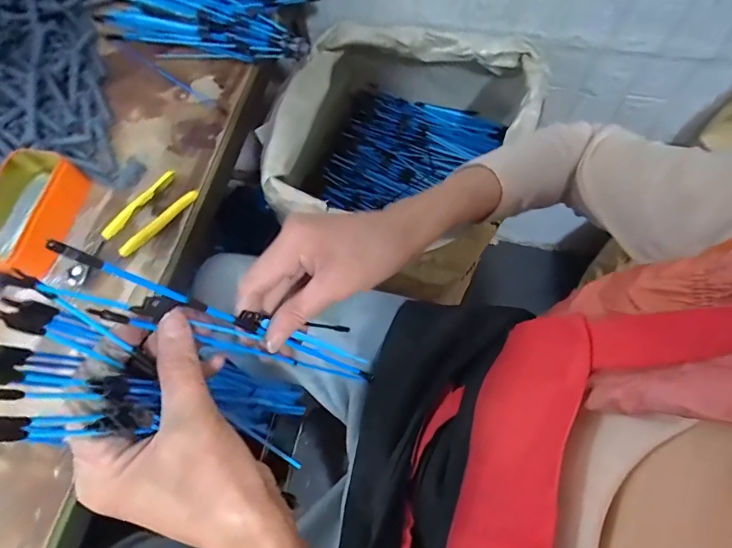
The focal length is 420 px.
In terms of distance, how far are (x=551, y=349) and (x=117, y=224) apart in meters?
0.47

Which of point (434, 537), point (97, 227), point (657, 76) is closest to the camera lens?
point (434, 537)

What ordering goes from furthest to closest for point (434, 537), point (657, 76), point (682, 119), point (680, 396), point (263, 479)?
point (682, 119)
point (657, 76)
point (434, 537)
point (263, 479)
point (680, 396)

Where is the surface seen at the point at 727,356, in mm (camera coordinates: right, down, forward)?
(163, 37, 189)

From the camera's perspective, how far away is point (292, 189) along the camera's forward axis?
0.53 metres

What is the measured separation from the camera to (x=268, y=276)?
10.72 inches

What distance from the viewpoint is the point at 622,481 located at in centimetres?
21.5

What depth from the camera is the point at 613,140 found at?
0.38 m

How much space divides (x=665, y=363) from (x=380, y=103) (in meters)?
0.66

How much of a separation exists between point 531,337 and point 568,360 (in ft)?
0.11

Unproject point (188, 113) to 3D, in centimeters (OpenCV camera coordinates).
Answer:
(-23.2, -21.0, 54.7)

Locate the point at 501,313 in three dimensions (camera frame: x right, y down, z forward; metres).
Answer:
(0.164, 0.048, 0.506)

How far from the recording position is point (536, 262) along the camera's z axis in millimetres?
1220

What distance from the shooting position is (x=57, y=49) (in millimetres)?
565

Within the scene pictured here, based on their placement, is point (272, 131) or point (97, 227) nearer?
point (97, 227)

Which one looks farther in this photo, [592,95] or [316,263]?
[592,95]

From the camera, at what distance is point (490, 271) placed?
1236 millimetres

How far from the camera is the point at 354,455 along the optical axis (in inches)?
18.82

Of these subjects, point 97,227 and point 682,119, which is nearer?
point 97,227

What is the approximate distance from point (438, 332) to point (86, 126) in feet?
1.67

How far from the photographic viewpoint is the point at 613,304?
0.845 ft

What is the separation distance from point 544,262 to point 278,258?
110.8 cm

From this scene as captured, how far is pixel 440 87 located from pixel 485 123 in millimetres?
108
